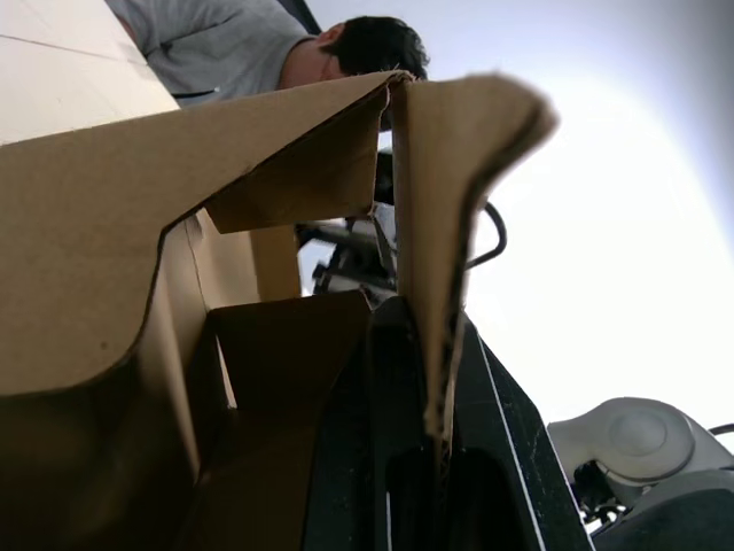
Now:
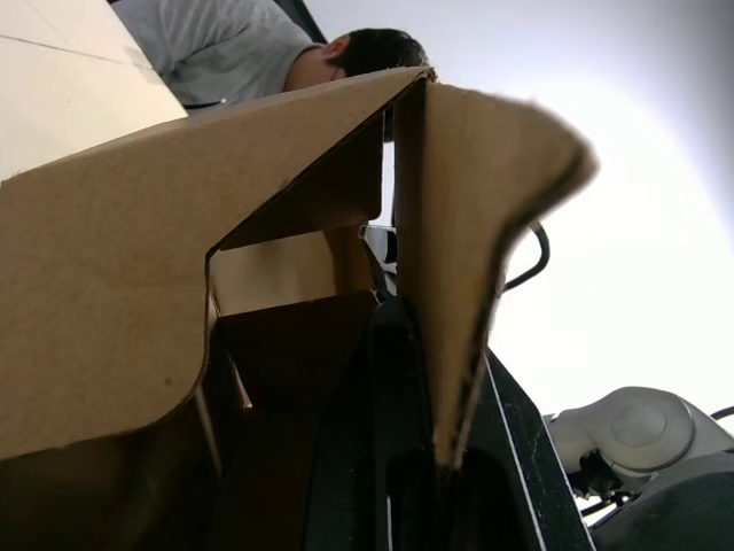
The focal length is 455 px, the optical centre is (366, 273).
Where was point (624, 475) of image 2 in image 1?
[621, 485]
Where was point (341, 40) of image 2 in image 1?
[336, 29]
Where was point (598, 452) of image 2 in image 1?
[593, 464]
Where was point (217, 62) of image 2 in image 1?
[210, 49]
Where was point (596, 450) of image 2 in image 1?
[592, 461]
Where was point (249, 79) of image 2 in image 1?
[244, 69]
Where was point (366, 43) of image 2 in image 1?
[361, 30]
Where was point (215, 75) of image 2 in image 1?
[208, 62]
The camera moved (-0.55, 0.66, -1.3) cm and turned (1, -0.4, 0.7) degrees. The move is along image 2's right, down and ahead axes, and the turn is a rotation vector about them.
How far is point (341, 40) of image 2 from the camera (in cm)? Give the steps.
Match in image 1: (336, 29)
Lens distortion: small
Without the rotation = (336, 29) rotated by (-1, 0.4, -0.7) degrees = (337, 40)
Disparity in x = 337 - 341 = -4 px, too small to triangulate
Estimated depth ~ 91.7 cm
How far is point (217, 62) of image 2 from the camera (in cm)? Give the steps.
Match in image 1: (210, 49)
Lens distortion: small
Without the rotation = (210, 49) rotated by (-1, 0.4, -0.7) degrees = (212, 61)
Disparity in x = 212 - 217 = -5 px, too small to triangulate
Estimated depth ~ 92.7 cm
